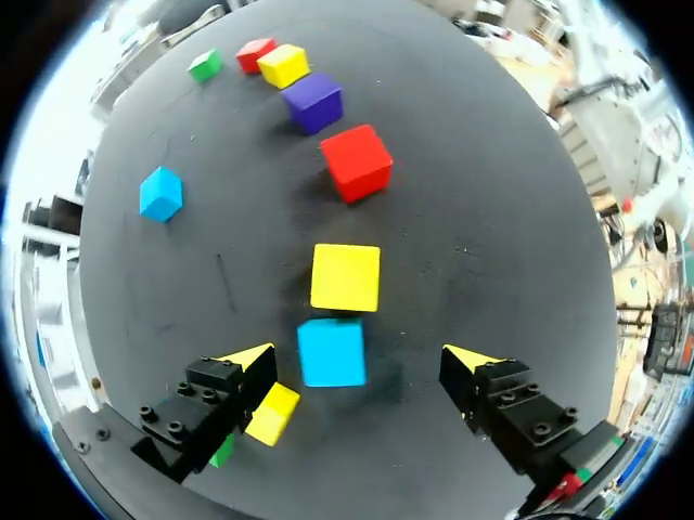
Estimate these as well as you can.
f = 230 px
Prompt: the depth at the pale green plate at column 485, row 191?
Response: no pale green plate visible

